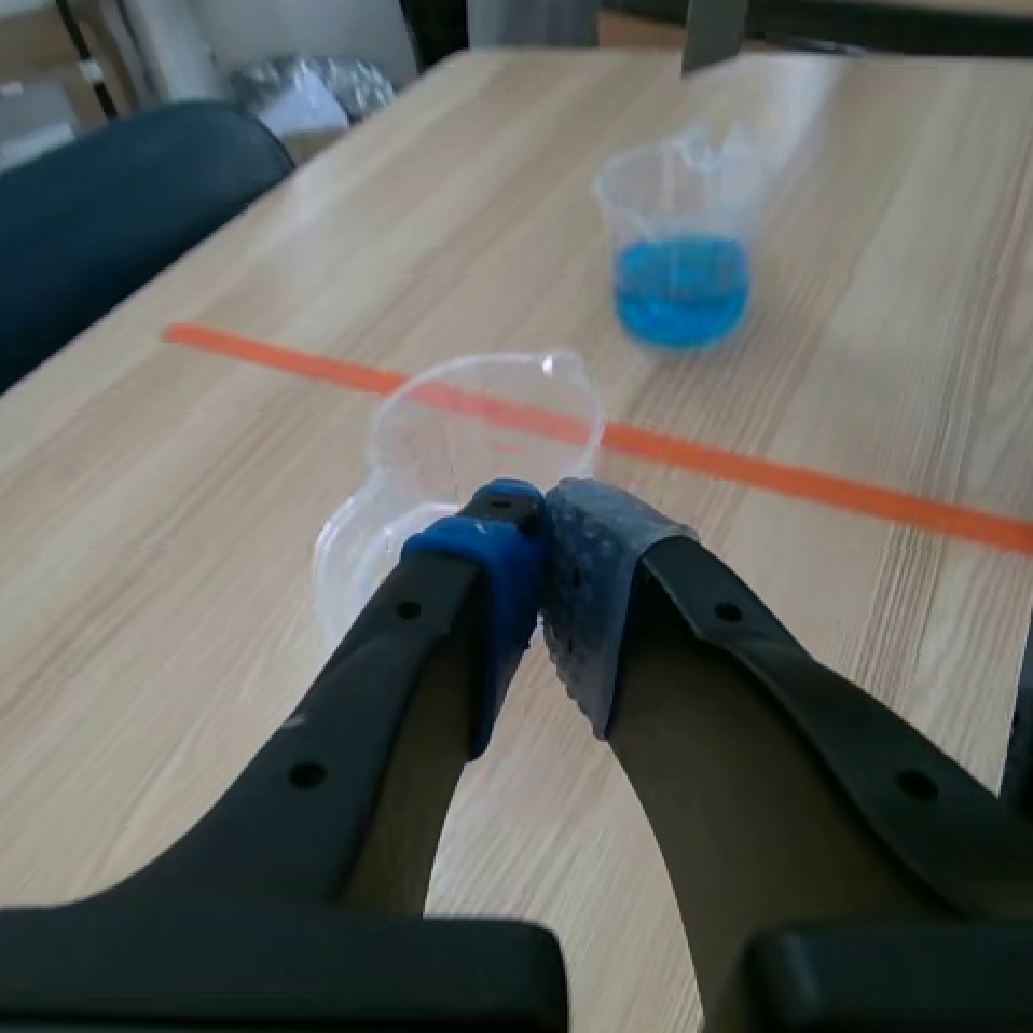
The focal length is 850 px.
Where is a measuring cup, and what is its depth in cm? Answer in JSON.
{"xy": [678, 197], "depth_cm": 48.8}
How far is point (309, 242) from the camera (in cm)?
65.1
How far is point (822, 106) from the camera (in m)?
0.69
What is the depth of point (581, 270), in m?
0.57
